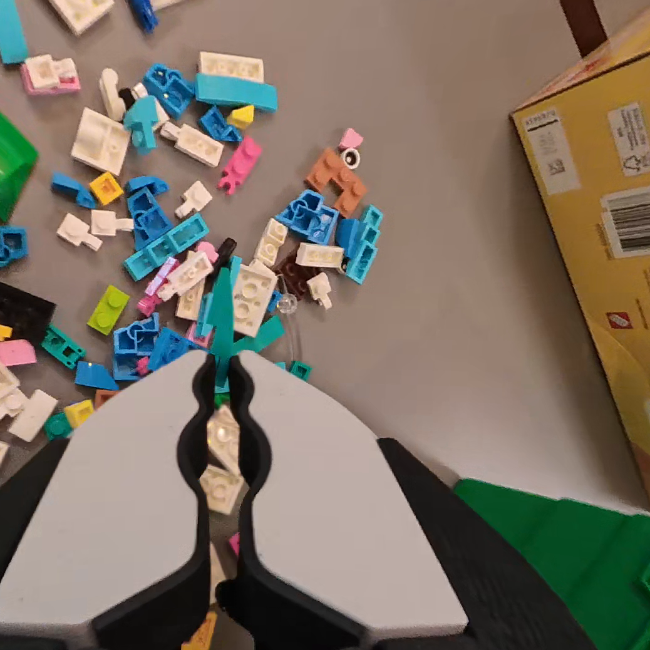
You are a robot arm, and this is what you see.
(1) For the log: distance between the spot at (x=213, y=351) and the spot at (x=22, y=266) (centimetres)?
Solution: They're about 7.4 cm apart.
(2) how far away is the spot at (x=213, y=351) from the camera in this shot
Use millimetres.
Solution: I'd say 141 mm.
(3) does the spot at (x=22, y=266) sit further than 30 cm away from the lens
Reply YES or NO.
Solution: NO
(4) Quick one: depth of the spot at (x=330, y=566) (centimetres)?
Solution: Estimated at 6.9 cm.
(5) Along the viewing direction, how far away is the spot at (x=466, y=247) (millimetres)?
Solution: 259 mm, roughly.
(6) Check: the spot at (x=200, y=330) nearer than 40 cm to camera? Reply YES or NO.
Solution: YES
